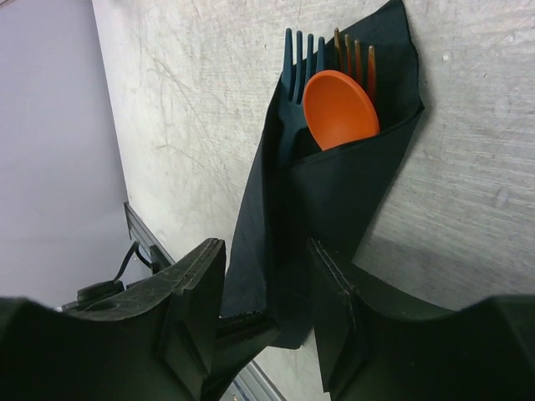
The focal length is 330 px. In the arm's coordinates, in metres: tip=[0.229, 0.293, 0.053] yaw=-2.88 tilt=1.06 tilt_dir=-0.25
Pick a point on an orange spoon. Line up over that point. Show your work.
Orange spoon: pixel (340, 116)
Going straight down, the gripper lands at: (299, 227)
Offset right in the picture ~ 0.013 m
Offset up in the picture ~ 0.055 m
Picture right, in the arm's axes = (cos(yaw), sin(yaw)) = (cos(-2.88), sin(-2.88)) = (-0.966, -0.259)
Picture up, in the arm's axes = (-sin(yaw), cos(yaw)) = (0.259, -0.966)
Move = offset right * picture right + offset up * picture up = 0.013 * (-0.966, -0.259) + 0.055 * (0.259, -0.966) = (0.002, -0.056) m
New position = tip + move = (0.229, 0.293) + (0.002, -0.056) = (0.231, 0.237) m
Length of the move = sqrt(0.002**2 + (-0.056)**2) = 0.056 m
Lined up to begin with (within 0.02 m)? 0.056 >= 0.02, so no
